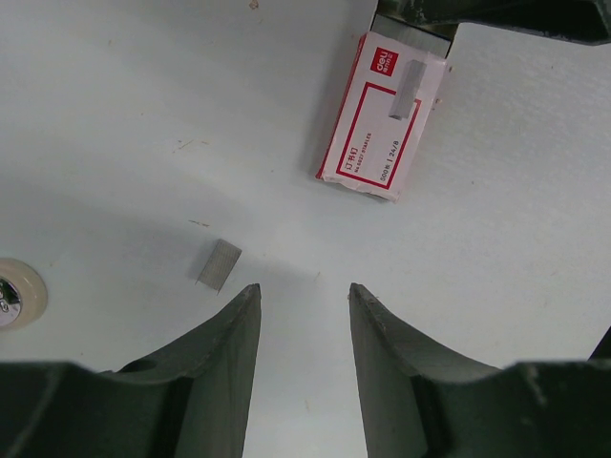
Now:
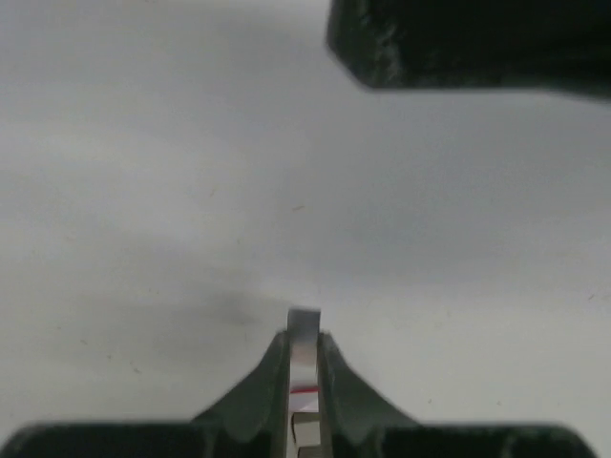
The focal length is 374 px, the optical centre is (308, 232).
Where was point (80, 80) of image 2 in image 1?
out of view
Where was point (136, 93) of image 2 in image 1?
out of view
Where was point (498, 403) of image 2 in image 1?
on the gripper
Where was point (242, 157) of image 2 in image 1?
out of view
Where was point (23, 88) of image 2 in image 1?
out of view
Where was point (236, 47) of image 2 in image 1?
out of view
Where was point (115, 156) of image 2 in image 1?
out of view
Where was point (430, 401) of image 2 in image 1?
on the gripper
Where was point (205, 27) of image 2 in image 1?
out of view
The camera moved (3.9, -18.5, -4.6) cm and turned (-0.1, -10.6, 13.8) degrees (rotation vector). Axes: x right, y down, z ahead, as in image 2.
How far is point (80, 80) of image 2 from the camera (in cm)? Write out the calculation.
Same point in image 1: out of view, so can't triangulate
Depth by eye ~ 17.3 cm
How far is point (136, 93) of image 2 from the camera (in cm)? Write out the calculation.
Same point in image 1: out of view, so can't triangulate
Depth by eye ~ 17.3 cm
